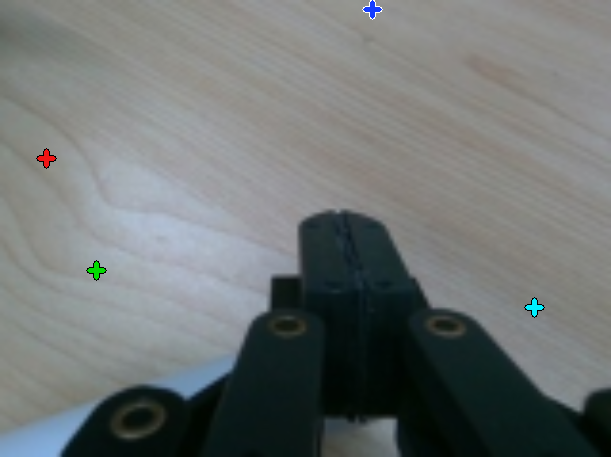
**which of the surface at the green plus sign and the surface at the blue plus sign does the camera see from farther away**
The surface at the blue plus sign.

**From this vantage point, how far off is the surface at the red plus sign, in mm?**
146 millimetres.

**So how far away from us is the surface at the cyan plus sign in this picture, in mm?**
130 millimetres.

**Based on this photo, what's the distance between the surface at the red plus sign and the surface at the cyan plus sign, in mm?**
152 millimetres.

